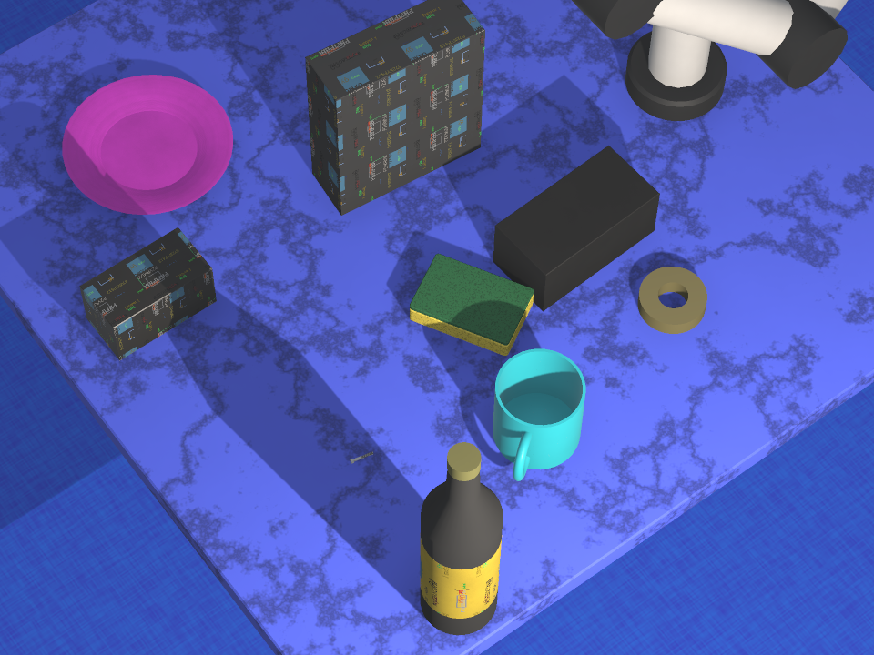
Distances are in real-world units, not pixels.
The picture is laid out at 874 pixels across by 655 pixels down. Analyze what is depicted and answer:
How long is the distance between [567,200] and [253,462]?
429 millimetres

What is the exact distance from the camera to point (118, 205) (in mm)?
2652

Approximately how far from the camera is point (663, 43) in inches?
104.74

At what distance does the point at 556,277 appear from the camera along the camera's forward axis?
100.96 inches

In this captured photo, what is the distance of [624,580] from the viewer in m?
3.30

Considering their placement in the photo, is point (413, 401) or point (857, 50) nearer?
point (413, 401)

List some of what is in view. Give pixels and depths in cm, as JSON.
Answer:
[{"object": "mug", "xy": [538, 409], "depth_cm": 254.0}]

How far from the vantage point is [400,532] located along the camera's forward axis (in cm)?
247.2

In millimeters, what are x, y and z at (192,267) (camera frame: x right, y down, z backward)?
(-252, -62, -2551)

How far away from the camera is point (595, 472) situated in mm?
2508

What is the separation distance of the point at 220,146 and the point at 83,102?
0.16 meters

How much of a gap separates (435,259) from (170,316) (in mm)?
284

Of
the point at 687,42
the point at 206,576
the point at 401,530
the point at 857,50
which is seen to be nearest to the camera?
the point at 401,530

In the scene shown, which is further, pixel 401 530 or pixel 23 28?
pixel 23 28

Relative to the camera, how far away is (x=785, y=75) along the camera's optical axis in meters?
2.61

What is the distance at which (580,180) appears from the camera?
8.540ft

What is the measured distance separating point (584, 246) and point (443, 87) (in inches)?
8.70

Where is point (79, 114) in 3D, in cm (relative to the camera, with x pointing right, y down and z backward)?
(-39.2, -23.4, -271.2)
